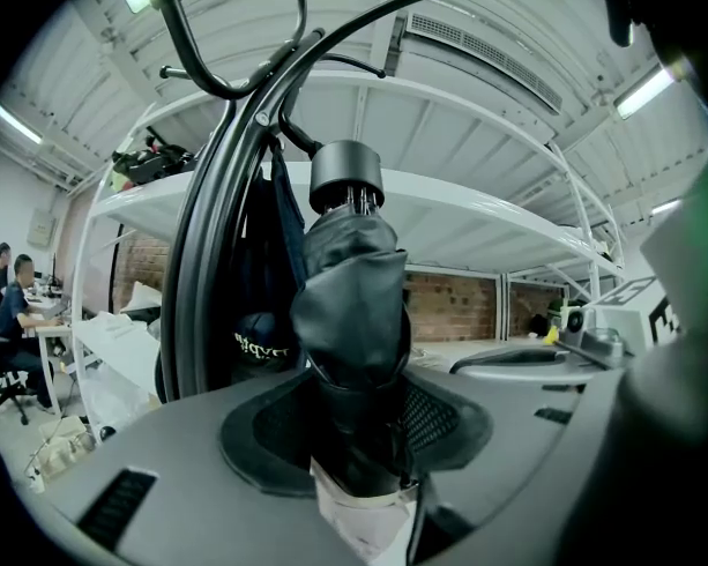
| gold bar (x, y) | Not visible |
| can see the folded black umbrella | Yes |
